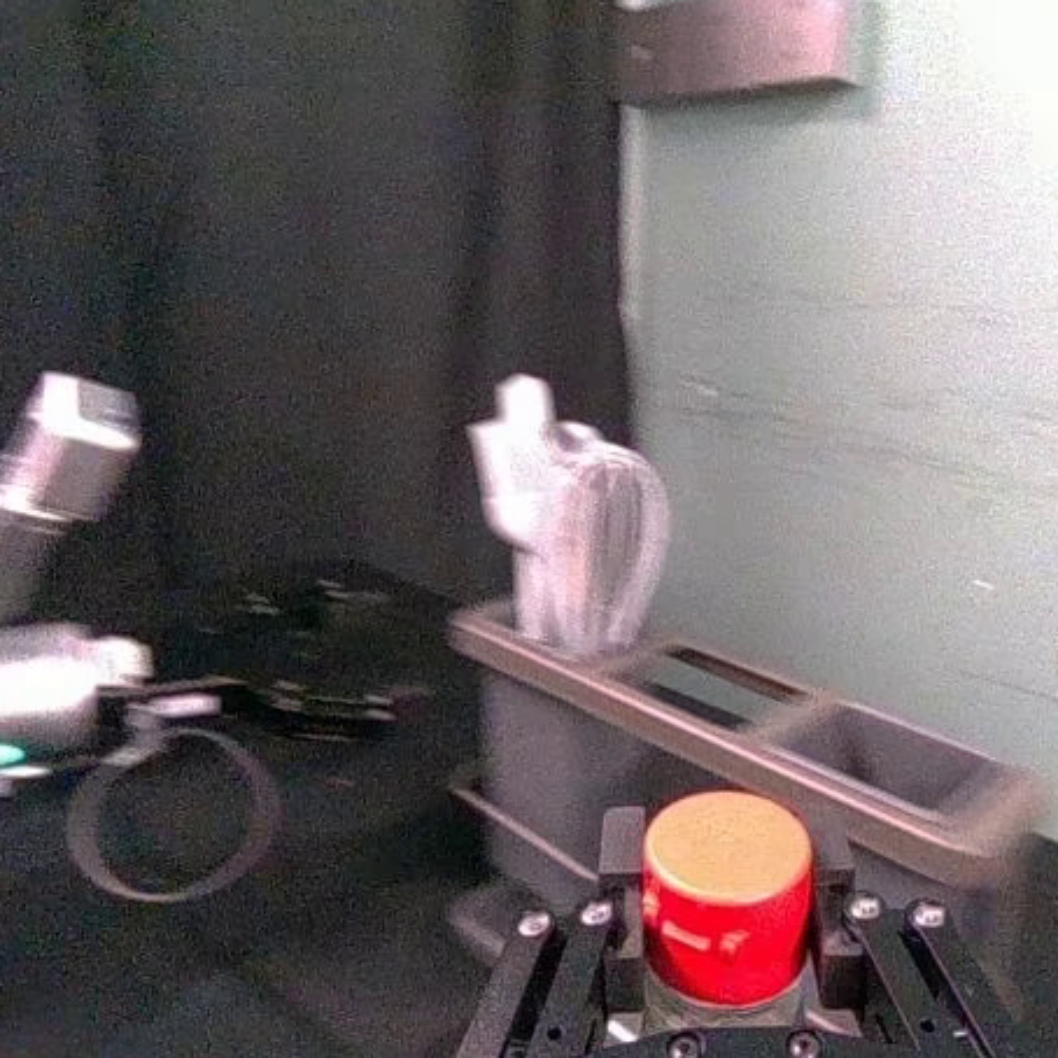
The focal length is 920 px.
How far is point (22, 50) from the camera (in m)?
0.674
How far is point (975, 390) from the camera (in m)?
0.805
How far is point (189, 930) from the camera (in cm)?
42.6
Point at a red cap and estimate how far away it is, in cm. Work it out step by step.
Pixel: (723, 851)
Edge pixels: (727, 793), (727, 1003)
Size in pixels = 1003 - 793 = 210 px
True size ≈ 3.0 cm
Depth = focal length * true size / size in pixels = 920 * 3.0 / 210 = 13.1 cm
